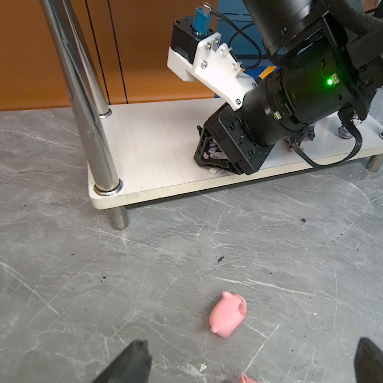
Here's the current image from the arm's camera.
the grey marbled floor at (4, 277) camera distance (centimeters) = 34
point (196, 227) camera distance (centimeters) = 38
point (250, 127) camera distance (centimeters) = 27
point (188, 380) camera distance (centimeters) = 25
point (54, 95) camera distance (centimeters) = 61
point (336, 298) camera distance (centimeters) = 29
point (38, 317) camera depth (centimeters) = 31
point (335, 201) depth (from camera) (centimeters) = 40
